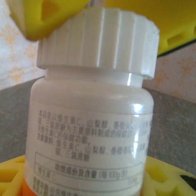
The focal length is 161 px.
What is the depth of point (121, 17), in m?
0.047
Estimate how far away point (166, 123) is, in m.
0.397
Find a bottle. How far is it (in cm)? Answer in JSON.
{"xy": [87, 122], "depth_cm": 4.8}
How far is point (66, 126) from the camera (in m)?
0.050
